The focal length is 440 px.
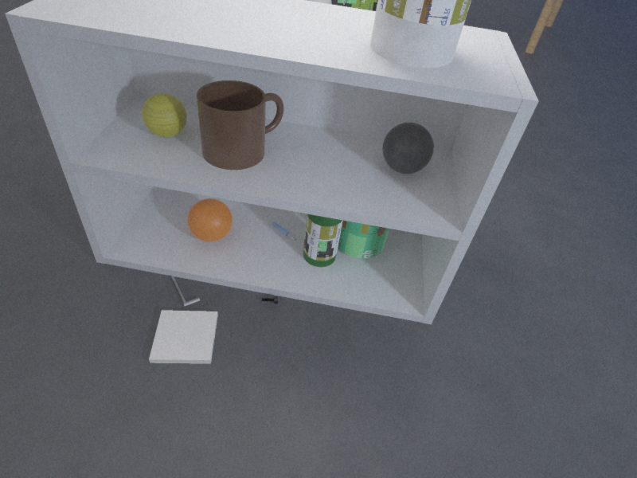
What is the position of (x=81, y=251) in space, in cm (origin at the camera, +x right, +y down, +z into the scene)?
(-36.7, 1.9, 67.9)

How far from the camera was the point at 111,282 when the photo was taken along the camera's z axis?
642 mm

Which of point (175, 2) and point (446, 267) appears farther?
point (446, 267)

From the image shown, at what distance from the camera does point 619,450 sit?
0.539 meters

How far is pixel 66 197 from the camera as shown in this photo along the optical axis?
76.3cm

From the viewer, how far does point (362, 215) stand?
20.70 inches

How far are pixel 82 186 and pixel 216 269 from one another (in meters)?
0.212

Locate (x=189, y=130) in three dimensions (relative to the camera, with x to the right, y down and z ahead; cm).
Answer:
(-18.2, -15.4, 61.9)

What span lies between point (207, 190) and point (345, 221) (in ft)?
0.735

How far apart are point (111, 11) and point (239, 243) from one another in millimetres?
360

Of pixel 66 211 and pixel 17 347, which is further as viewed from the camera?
pixel 66 211

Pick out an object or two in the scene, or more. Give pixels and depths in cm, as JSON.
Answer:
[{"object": "tile", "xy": [184, 337], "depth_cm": 58.0}, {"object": "hex key", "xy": [181, 294], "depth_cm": 63.4}, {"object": "mug", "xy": [235, 129], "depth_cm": 52.3}, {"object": "ball", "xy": [164, 115], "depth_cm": 56.1}]

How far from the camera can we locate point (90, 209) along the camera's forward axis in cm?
60.0

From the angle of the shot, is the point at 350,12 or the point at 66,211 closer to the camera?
the point at 350,12

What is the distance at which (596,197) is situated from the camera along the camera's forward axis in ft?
3.042

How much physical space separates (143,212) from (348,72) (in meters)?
0.470

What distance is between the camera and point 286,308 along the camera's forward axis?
64.1 cm

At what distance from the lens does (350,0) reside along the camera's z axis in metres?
1.006
